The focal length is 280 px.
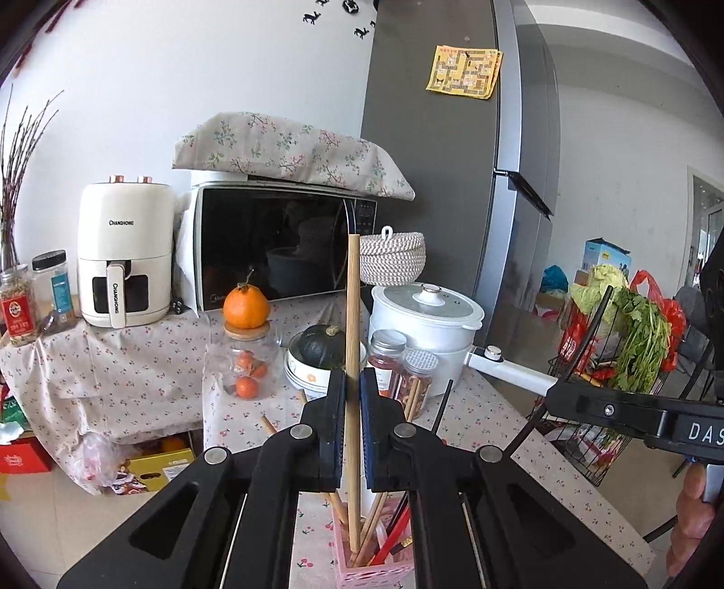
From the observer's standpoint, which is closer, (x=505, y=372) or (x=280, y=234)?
(x=505, y=372)

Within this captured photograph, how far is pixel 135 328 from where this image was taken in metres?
0.441

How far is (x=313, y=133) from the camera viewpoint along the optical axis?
0.496 metres

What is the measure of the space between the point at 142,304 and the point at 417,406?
57.0 cm

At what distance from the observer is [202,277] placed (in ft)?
1.548

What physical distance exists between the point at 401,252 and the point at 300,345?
0.271 m

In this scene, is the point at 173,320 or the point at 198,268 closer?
the point at 198,268

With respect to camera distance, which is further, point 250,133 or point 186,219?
point 186,219

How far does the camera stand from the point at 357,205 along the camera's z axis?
0.666m

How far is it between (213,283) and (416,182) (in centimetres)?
66.5

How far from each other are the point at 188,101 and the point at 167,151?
16.2 centimetres

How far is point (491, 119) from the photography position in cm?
57.6

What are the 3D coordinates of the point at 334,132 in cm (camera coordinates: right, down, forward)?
(-4.4, -38.5, 53.4)

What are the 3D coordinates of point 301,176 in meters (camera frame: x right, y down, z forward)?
(-0.110, -0.269, 0.527)

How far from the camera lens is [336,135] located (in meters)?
0.536

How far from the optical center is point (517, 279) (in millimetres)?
821

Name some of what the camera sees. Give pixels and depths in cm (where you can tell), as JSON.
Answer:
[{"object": "long light wooden chopstick", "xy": [352, 317], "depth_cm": 13.9}, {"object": "microwave", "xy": [281, 245], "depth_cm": 57.8}, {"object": "pink perforated holder", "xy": [362, 564]}, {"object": "air fryer", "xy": [125, 254], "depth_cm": 38.7}]

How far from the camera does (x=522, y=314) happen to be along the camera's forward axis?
1.124 m
